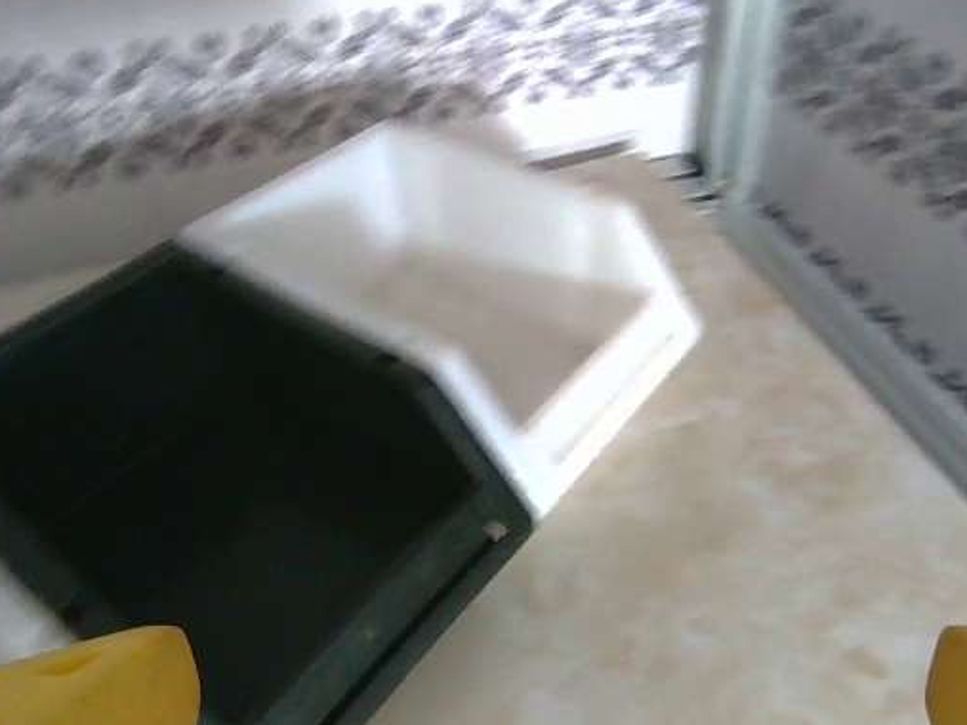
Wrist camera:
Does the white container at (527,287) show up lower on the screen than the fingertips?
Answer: no
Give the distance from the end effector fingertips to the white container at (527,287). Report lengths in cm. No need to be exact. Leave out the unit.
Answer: 29
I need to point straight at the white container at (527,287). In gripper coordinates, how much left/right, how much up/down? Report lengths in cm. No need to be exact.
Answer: left: 2; down: 5
